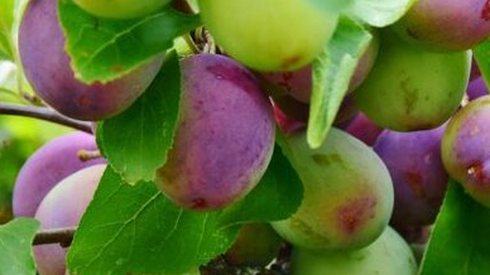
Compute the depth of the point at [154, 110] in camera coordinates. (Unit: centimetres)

51.4

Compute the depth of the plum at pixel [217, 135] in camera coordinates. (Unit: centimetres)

51.2

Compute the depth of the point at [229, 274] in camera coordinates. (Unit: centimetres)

62.0

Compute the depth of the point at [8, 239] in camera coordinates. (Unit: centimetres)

53.4

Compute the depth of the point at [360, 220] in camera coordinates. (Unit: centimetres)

57.8

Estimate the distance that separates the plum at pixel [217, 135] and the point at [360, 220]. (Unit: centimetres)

8.2

